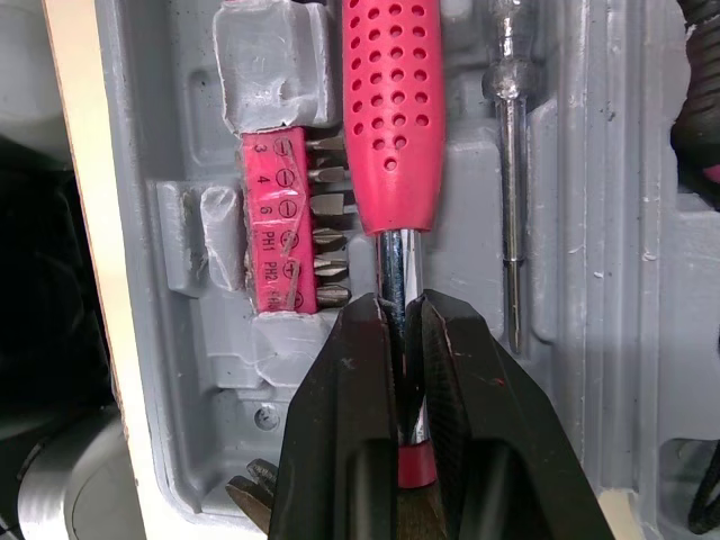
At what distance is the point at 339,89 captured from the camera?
112 millimetres

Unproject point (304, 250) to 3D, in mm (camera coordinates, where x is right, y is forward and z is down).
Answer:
(-15, 113, -5)

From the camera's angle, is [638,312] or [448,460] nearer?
[448,460]

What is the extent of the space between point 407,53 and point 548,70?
3.1cm

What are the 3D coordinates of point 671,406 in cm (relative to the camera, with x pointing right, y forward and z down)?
(7.0, 9.8, 3.1)

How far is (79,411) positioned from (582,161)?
289 millimetres

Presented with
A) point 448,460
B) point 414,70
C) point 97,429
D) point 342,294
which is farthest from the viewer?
point 97,429

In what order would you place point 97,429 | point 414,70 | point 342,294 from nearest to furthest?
1. point 414,70
2. point 342,294
3. point 97,429

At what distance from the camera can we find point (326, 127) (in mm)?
113

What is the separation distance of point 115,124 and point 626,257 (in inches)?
5.25

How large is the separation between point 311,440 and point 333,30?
0.317 feet

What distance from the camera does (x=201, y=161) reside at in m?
0.123

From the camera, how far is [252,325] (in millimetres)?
115

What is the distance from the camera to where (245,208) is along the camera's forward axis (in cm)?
11.4

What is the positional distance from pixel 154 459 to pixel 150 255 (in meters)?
0.061

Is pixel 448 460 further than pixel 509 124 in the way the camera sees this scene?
No

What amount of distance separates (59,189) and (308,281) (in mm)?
231

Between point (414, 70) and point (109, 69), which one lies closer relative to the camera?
point (414, 70)

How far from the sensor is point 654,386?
0.320 ft

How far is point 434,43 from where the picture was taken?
95 millimetres

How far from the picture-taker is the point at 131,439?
0.494ft

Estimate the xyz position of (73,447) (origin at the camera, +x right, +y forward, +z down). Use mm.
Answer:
(-160, 241, 99)

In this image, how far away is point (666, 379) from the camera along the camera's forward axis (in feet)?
0.318
